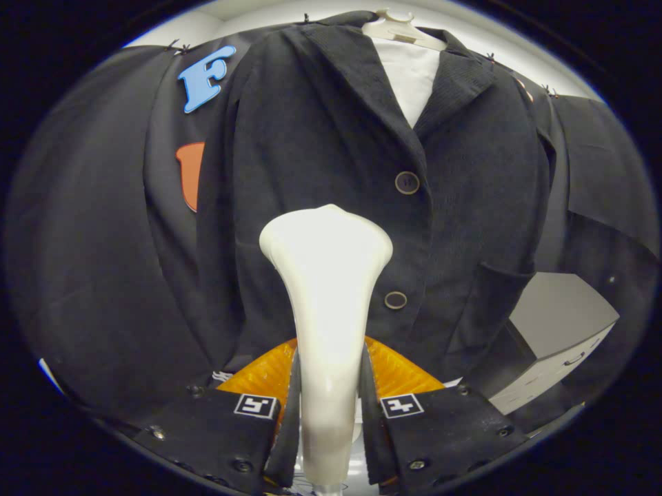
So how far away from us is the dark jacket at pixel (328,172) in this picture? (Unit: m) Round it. 0.19 m
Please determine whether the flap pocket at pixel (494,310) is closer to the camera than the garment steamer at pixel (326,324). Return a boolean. False
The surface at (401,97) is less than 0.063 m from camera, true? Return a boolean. False
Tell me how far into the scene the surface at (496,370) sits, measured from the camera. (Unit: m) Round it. 0.25 m
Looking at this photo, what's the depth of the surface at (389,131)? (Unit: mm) 160 mm
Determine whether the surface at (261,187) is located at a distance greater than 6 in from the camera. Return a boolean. True
